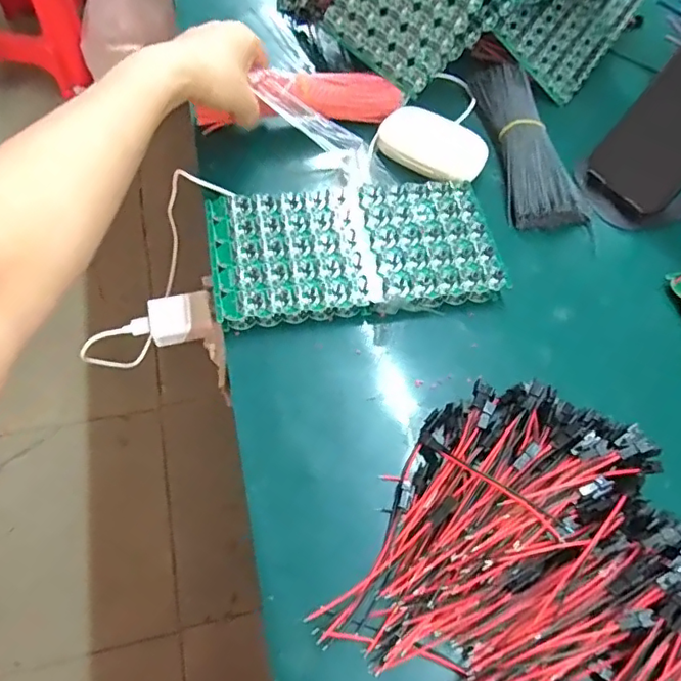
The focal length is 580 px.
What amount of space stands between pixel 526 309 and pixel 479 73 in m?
0.258

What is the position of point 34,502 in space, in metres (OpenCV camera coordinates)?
(-0.515, 0.273, 0.977)

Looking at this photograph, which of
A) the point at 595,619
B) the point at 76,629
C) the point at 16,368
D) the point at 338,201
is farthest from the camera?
the point at 16,368

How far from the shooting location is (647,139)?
1.510 feet

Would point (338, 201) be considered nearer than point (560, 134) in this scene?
Yes

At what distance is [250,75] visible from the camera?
462 millimetres

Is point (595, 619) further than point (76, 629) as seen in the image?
No

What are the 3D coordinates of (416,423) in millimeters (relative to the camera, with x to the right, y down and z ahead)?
(49, 53, 372)

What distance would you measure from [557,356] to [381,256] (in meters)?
0.143

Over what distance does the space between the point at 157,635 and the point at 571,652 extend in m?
0.794

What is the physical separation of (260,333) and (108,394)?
0.772 m

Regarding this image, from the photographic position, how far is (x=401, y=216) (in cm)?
44.7

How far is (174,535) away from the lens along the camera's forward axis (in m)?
0.992

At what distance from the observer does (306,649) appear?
11.78 inches

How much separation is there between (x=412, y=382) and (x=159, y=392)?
0.815 m

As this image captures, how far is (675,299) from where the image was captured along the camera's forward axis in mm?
441

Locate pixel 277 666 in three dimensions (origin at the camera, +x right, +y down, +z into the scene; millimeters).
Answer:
(-32, 164, 293)

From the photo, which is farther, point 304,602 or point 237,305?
point 237,305

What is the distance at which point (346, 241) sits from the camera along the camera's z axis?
429mm

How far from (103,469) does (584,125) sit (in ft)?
3.000

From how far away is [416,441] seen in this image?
0.366 metres

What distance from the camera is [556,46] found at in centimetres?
55.6

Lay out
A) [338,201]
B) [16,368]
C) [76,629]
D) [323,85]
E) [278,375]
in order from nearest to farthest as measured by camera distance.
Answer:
[278,375] < [338,201] < [323,85] < [76,629] < [16,368]
